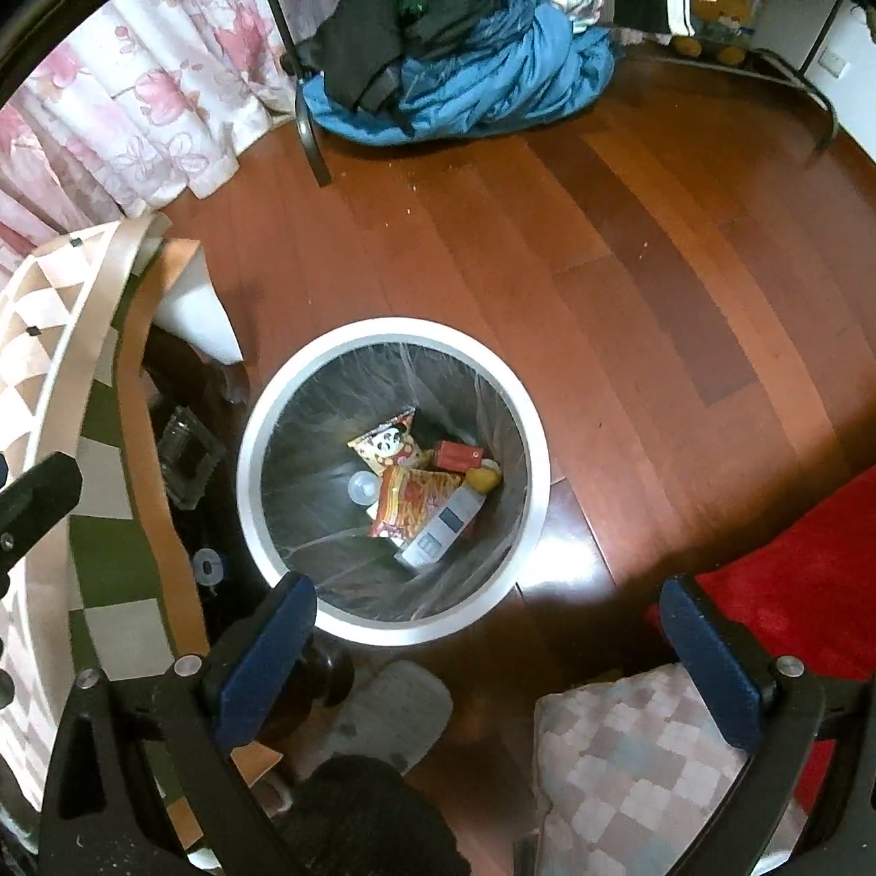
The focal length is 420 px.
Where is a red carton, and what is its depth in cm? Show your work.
Location: (457, 457)
Endpoints: (434, 453), (480, 463)
Size in pixels = √((480 − 434)² + (463 − 453)²) = 47 px
True size ≈ 5.4 cm
Distance from the camera = focal length × true size / size in pixels = 420 × 5.4 / 47 = 48.3 cm
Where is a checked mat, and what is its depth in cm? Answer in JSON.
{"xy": [633, 774], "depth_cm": 19.5}
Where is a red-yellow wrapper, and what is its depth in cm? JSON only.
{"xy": [414, 498], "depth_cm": 45.9}
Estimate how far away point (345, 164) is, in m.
0.68
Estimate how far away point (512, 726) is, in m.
0.52
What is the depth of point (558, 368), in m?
0.59
